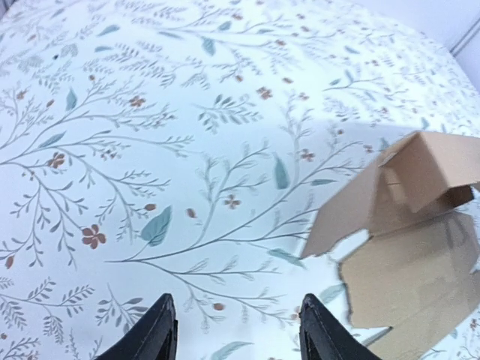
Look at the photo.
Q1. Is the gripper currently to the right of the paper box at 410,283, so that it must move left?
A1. Nope

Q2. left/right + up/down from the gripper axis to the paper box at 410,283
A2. Right by 17.2 cm, down by 9.4 cm

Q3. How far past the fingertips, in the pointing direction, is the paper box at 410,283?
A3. 7.5 cm

